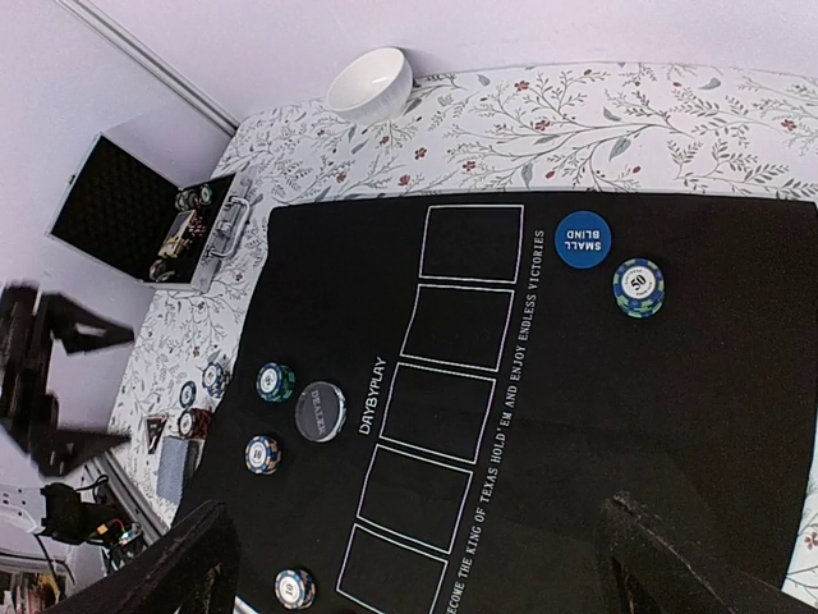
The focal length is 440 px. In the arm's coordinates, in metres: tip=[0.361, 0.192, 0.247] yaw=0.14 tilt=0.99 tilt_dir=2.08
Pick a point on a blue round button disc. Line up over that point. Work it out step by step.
Blue round button disc: pixel (583, 233)
Where the gripper would land: (574, 501)
Gap right in the picture ≈ 0.041 m
Gap up in the picture ≈ 0.205 m
Picture right, in the arm's axes = (cos(yaw), sin(yaw)) = (cos(0.14), sin(0.14)) = (0.990, 0.140)
Picture up, in the arm's axes = (-sin(yaw), cos(yaw)) = (-0.140, 0.990)
Move = gap right · picture right + gap up · picture up = 0.041 · (0.990, 0.140) + 0.205 · (-0.140, 0.990) = (0.012, 0.209) m
New position = tip + move = (0.361, 0.192) + (0.012, 0.209) = (0.373, 0.401) m
Distance to move = √(0.012² + 0.209²) = 0.209 m
Already lined up (within 0.02 m)? 0.209 ≥ 0.02, so no
